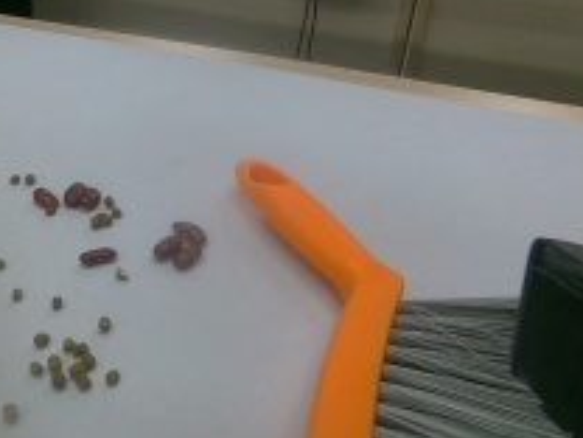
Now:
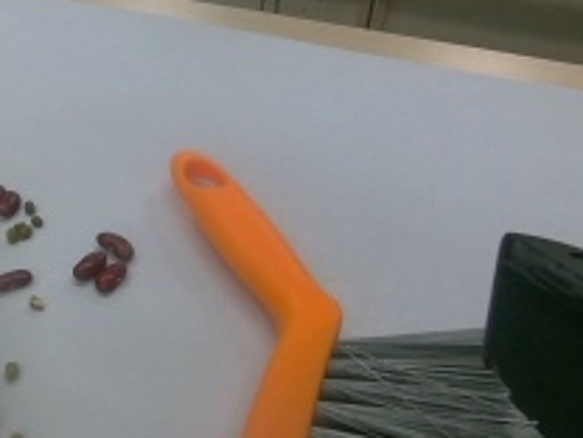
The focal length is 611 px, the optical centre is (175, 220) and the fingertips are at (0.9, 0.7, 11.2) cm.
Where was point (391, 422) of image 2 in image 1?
[459, 365]
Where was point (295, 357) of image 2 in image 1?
[365, 311]
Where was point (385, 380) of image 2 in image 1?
[450, 333]
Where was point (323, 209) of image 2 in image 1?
[377, 209]
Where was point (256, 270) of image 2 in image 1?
[322, 249]
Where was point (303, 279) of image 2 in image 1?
[365, 257]
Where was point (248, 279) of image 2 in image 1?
[314, 257]
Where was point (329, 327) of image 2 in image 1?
[392, 292]
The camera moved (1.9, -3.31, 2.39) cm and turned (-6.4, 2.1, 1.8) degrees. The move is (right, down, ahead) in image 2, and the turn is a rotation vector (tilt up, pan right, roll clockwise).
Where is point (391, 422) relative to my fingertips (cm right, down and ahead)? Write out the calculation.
In image 1: (459, 365)
Lens distortion: small
With the camera's turn undone = (459, 365) rotated by (6.4, -2.1, -1.8) degrees = (430, 285)
Parallax in y = 285 − 422 = -137 px
Pixels from centre = 285 − 220 = 65 px
Depth = (focal length × move down − pixels from centre × move ahead) / parallax = (611 × (-3.31) − 65 × 2.39) / (-137) = (-2022.41 − 155.35) / (-137) = -2177.76 / (-137) = 15.9 cm
Right of the camera = (x − centre x) × depth / focal length = (391 − 175) × 15.9 / 611 = 5.6 cm
Down from the camera = (y − centre y) × depth / focal length = (422 − 220) × 15.9 / 611 = 5.3 cm
From the fingertips = (right, down, depth) − fingertips = (5.6, 5.3, 15.9) − (0.9, 0.7, 11.2) = (4.7, 4.6, 4.7) cm
Between the fingers? no
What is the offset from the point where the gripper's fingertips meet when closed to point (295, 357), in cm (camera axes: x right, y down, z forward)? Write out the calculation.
In image 1: (365, 311)
Lens distortion: small
With the camera's turn undone = (365, 311) rotated by (6.4, -2.1, -1.8) degrees = (341, 236)
Parallax in y = 236 − 357 = -121 px
Pixels from centre = 236 − 220 = 16 px
Depth = (focal length × move down − pixels from centre × move ahead) / parallax = (611 × (-3.31) − 16 × 2.39) / (-121) = (-2022.41 − 38.24) / (-121) = -2060.65 / (-121) = 17.0 cm
Right of the camera = (x − centre x) × depth / focal length = (295 − 175) × 17.0 / 611 = 3.3 cm
Down from the camera = (y − centre y) × depth / focal length = (357 − 220) × 17.0 / 611 = 3.8 cm
From the fingertips = (right, down, depth) − fingertips = (3.3, 3.8, 17.0) − (0.9, 0.7, 11.2) = (2.4, 3.1, 5.8) cm
Between the fingers? no
